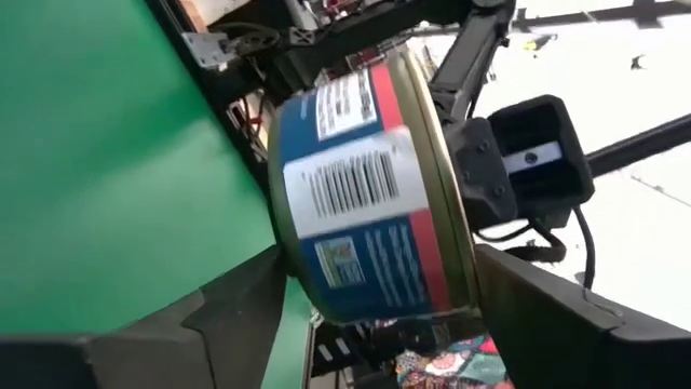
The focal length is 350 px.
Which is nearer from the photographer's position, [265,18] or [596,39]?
[265,18]

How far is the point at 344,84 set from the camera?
10.1 centimetres

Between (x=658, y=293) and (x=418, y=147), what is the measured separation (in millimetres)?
3039

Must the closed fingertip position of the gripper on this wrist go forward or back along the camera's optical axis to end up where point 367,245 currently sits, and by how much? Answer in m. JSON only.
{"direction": "back", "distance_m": 0.018}

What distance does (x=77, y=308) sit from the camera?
0.715ft

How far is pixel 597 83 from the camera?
10.002 feet

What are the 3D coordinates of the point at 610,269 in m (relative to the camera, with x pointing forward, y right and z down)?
(2.483, 1.877, 0.514)

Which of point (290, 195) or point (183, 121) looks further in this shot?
point (183, 121)

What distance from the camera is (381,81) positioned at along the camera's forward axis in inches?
3.74

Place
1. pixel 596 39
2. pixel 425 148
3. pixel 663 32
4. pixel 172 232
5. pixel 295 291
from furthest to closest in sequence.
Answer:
pixel 596 39 → pixel 663 32 → pixel 295 291 → pixel 172 232 → pixel 425 148

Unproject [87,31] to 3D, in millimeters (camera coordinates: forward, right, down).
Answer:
(329, -248, -158)

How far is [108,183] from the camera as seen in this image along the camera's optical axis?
282 millimetres

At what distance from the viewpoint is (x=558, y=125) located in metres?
0.186

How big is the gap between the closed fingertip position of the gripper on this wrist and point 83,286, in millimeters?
222

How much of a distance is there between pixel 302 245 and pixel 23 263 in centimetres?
20.7

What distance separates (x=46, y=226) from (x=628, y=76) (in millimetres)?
3732

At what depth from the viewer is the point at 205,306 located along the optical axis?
0.066 m

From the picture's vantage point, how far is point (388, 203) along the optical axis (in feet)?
0.288

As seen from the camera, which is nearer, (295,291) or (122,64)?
(122,64)

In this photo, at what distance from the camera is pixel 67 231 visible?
0.232 m

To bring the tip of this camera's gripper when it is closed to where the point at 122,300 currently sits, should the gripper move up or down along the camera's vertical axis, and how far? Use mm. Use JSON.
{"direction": "down", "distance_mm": 55}

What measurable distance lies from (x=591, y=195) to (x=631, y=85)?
139.39 inches

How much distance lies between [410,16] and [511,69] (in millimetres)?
4040

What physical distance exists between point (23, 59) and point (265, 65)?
0.930 feet

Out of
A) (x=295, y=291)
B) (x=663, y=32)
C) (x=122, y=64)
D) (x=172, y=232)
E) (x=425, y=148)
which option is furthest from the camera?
(x=663, y=32)

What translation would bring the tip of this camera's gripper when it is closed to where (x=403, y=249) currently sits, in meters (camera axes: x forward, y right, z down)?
(-0.020, 0.004, -0.006)

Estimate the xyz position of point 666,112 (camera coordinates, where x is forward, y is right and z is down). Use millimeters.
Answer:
(2649, 2432, -649)
